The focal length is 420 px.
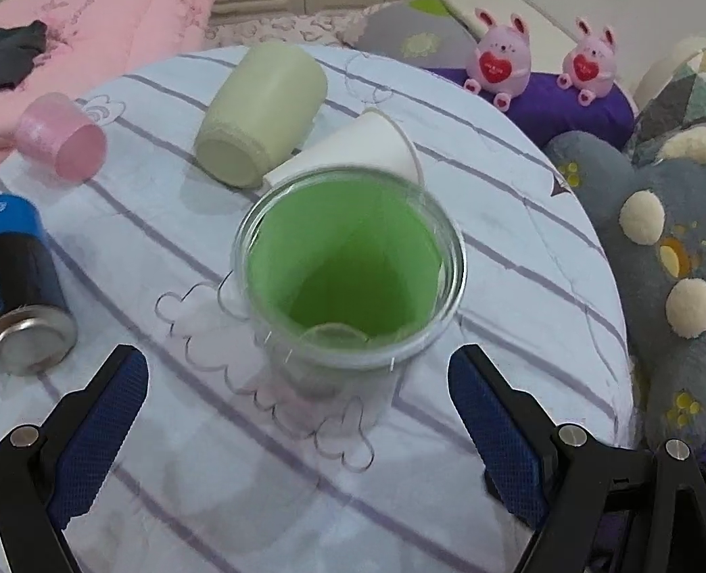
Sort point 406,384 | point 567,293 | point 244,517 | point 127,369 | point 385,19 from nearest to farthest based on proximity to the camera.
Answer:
1. point 127,369
2. point 244,517
3. point 406,384
4. point 567,293
5. point 385,19

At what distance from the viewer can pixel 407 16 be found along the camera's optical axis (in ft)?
3.528

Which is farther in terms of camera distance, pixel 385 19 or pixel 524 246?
pixel 385 19

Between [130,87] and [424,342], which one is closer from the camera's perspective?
[424,342]

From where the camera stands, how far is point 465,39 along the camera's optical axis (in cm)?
101.1

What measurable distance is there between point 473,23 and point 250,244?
4.165ft

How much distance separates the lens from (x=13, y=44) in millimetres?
608

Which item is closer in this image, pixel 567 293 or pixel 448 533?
pixel 448 533

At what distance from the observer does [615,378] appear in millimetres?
245

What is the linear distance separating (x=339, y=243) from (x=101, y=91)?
1.252ft

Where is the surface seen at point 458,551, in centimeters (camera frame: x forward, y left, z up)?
(18.4, -6.0, -14.0)

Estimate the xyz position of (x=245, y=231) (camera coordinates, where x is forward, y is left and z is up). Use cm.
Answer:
(11.9, 3.2, 1.6)

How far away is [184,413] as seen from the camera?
0.208 meters

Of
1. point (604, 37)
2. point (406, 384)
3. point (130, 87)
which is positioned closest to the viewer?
point (406, 384)

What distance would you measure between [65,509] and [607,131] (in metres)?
0.919

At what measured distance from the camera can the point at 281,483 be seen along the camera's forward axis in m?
0.197

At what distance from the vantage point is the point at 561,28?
1.122 metres

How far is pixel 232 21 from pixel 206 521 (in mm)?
1961

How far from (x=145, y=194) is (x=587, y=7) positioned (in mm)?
1407

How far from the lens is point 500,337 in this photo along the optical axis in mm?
251

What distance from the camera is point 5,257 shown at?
180 mm

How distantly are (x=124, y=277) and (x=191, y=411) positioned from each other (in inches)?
4.16

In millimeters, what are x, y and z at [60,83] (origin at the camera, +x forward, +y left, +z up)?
(635, 605, 414)
